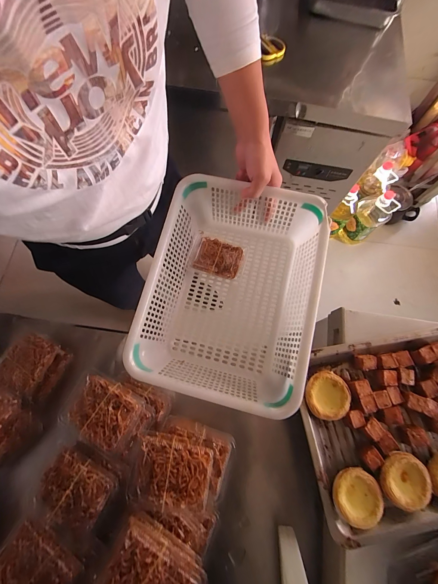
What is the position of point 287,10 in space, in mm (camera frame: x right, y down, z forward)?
(247, -1010, 906)

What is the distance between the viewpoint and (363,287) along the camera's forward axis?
57.06 inches

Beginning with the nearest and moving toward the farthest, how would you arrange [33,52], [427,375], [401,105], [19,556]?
[33,52]
[19,556]
[427,375]
[401,105]

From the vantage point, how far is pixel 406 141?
1.387 meters

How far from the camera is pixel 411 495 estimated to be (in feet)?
1.217

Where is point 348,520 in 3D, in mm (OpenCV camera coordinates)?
(182, 321, 355)

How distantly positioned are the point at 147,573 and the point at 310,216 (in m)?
0.555

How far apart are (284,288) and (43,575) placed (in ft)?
1.800

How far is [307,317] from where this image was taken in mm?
410

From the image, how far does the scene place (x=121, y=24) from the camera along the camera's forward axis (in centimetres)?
19.2

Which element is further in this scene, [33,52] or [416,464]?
[416,464]

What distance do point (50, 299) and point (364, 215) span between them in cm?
172.2

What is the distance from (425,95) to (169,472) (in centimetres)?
201.9

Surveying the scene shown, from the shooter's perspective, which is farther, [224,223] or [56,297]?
[56,297]

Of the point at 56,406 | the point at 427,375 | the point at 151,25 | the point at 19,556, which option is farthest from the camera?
the point at 56,406

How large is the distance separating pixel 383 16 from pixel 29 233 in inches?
49.68

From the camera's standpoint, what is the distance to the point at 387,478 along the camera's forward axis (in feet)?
1.215

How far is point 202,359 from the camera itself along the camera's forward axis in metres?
0.502

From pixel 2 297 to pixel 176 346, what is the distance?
50.46 inches

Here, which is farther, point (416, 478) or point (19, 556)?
point (416, 478)

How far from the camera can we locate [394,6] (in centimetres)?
83.8

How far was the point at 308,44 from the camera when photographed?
908mm

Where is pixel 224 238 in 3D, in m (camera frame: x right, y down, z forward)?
(0.011, -0.120, 0.567)
